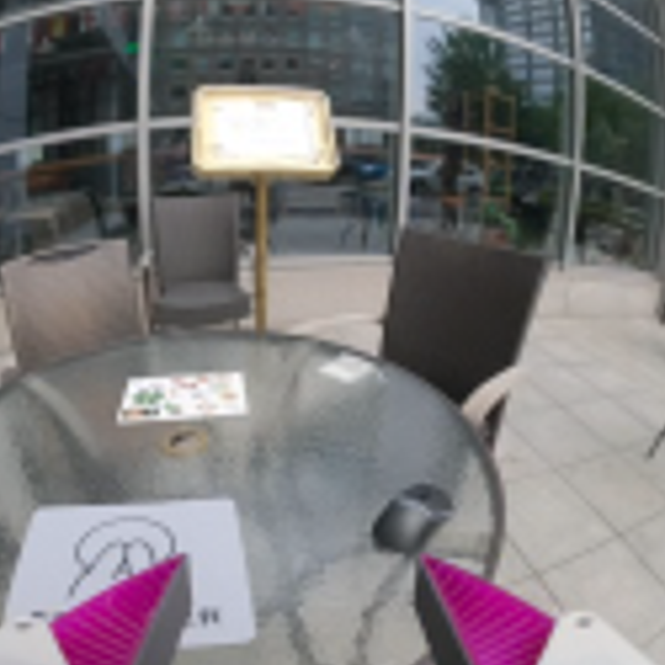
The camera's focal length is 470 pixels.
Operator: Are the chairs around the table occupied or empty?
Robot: Empty
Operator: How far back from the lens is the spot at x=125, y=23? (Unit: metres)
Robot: approximately 2.40 metres
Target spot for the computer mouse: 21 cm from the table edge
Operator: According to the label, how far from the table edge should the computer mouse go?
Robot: 21 cm
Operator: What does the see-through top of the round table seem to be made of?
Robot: Textured glass
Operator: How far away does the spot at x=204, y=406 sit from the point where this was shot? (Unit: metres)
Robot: approximately 0.75 metres
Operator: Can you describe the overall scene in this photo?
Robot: A round table stands on a paved patio with several chairs around it, next to a large window wall reflecting buildings and trees. On the table are a dark computer mouse, a mouse pad with a line drawing and a colorful printed sheet. A gold-colored sign stand is behind the table, and two magenta gripper fingers reach in from the bottom.
